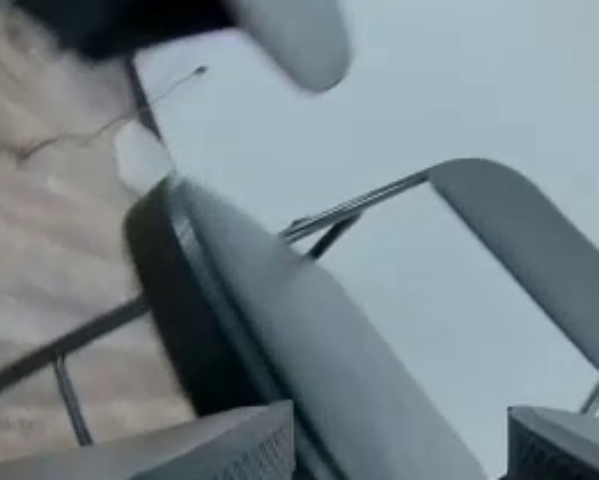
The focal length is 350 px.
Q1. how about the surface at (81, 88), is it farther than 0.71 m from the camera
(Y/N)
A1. Y.

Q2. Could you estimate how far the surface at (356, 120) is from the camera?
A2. 100.3 cm.

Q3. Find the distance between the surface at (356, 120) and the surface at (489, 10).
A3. 61.7 cm.

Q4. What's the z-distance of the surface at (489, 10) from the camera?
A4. 90.9 cm.

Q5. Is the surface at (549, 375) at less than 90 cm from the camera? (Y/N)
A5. Y.

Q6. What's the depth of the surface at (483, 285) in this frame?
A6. 72.8 cm.

